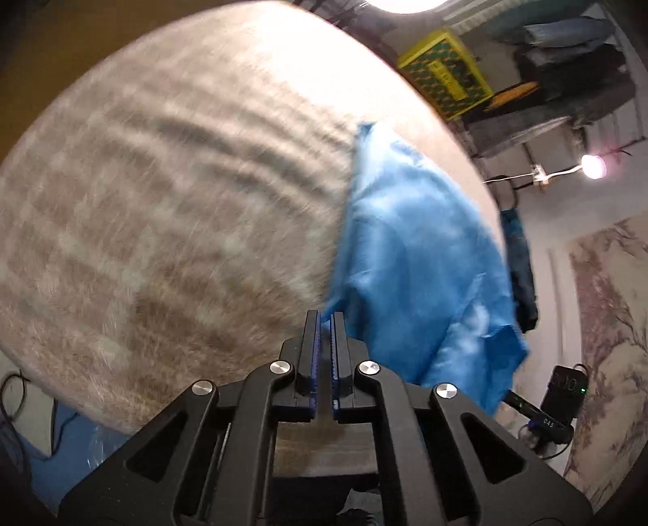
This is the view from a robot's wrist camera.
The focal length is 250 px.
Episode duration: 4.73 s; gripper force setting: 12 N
How far apart, point to point, are the dark garment located at (521,263) and the spot at (351,59) (cm)? Roughly is fine. 67 centimetres.
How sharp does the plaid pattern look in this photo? Soft and somewhat blurry
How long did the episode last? 4.73 s
Pick the nearer of the dark garment located at (521,263) and the yellow crate located at (446,77). The dark garment.
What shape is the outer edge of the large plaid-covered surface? Rounded, curved
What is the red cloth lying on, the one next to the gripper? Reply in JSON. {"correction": "The cloth is blue, not red", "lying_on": "a beige plaid-patterned surface"}
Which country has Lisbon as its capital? Lisbon is the capital of Portugal.
